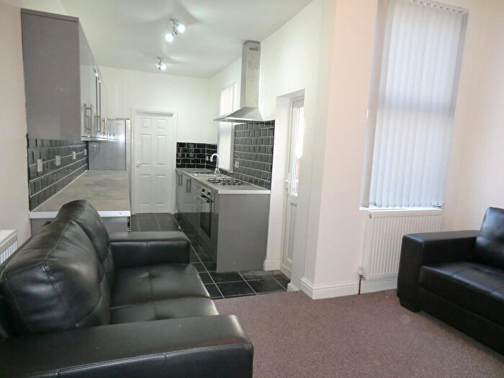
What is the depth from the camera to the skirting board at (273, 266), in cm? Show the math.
Opposite edges: (263, 265), (280, 265)
Real span across the view ≈ 19.5 cm
Apparent span = 280 − 263 = 17 px
Focal length ≈ 350 px
Distance from the camera = focal length × real span ÷ apparent span = 350 × 19.5 ÷ 17 = 401.5 cm
